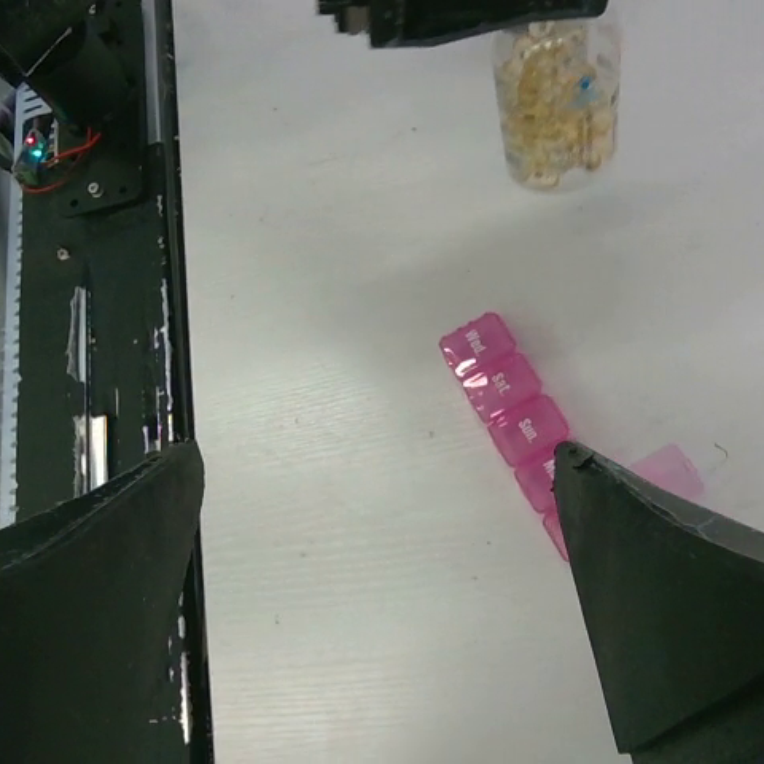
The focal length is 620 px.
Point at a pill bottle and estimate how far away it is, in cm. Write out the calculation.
Pixel: (556, 67)
Edges: (498, 104), (618, 90)
Apparent size = sqrt((618 - 498)^2 + (104 - 90)^2) = 121 px
Real size ≈ 4.8 cm
Distance = focal length * real size / apparent size = 620 * 4.8 / 121 = 24.6 cm
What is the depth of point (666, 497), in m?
0.107
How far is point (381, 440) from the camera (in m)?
0.375
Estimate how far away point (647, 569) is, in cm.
9.8
